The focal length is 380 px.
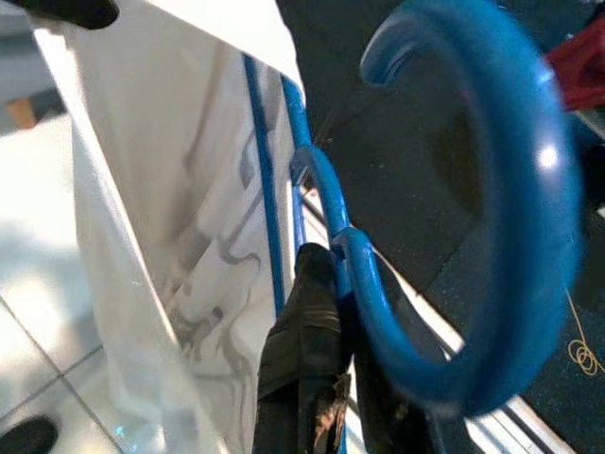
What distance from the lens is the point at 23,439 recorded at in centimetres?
57.6

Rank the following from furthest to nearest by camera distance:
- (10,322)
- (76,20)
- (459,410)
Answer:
(10,322)
(76,20)
(459,410)

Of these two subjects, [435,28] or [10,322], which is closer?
[435,28]

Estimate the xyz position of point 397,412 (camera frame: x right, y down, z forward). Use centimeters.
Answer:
(1.7, 3.4, 6.8)

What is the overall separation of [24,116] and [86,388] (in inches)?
21.57

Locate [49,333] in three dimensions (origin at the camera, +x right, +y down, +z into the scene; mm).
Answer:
(-423, 183, 634)

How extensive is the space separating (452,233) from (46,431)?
910 mm

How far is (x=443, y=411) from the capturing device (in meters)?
0.064

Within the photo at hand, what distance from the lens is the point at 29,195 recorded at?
715mm

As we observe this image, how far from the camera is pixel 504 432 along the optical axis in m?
0.803

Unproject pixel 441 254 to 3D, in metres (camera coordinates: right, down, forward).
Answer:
(0.336, 0.076, 0.928)

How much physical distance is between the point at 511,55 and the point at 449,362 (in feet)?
0.194

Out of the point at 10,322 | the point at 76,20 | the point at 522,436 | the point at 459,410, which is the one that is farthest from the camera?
the point at 522,436

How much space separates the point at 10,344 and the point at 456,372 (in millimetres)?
765

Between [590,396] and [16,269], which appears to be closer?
[16,269]

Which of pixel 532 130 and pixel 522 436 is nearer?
pixel 532 130

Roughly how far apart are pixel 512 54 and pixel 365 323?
0.059 meters

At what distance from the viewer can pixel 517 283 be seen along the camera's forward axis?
0.239 feet

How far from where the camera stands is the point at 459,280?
0.914 m

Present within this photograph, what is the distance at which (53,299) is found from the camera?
2.153 feet

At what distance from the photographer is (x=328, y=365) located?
0.213ft

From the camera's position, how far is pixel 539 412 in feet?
2.779

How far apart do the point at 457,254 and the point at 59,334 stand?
852 mm
